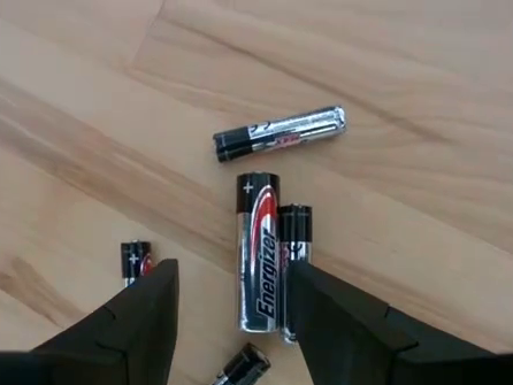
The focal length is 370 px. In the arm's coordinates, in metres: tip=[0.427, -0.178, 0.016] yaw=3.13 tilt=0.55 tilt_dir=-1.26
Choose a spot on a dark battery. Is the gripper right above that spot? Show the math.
Dark battery: at (136, 248)
Going straight down, the gripper lands at: (243, 275)
Gap right in the picture ≈ -0.036 m
Gap up in the picture ≈ 0.010 m
Picture right, in the arm's axes = (cos(yaw), sin(yaw)) = (cos(3.13), sin(3.13)) = (-1.000, 0.012)
Picture up, in the arm's axes = (-sin(yaw), cos(yaw)) = (-0.012, -1.000)
Move = gap right * picture right + gap up * picture up = -0.036 * (-1.000, 0.012) + 0.010 * (-0.012, -1.000) = (0.036, -0.010) m
New position = tip + move = (0.427, -0.178) + (0.036, -0.010) = (0.463, -0.188) m
Length of the move = sqrt(0.036^2 + (-0.010)^2) = 0.037 m
Lined up (within 0.02 m)? 0.037 >= 0.02, so no
